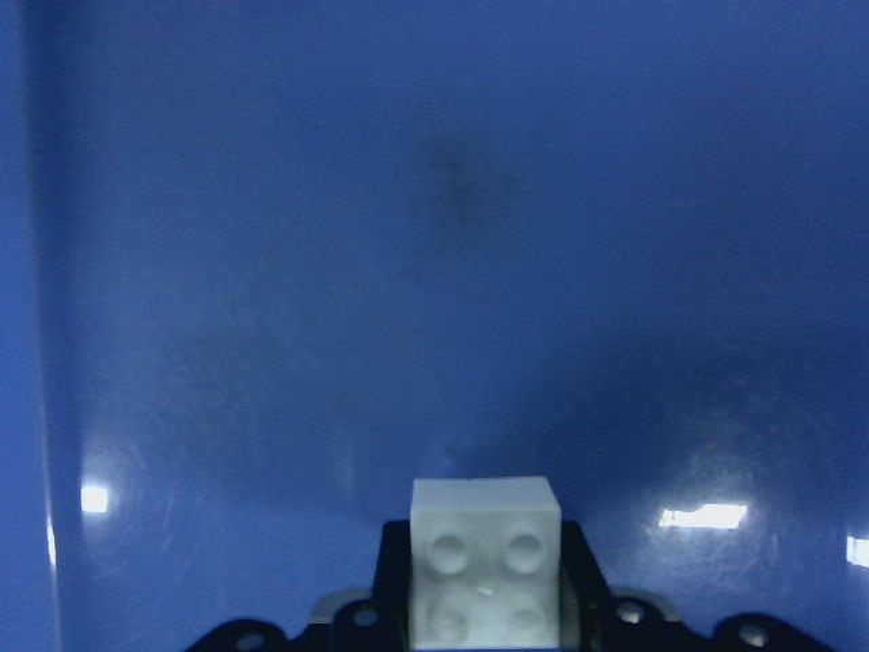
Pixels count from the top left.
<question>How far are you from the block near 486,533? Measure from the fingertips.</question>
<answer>about 2.2 cm</answer>
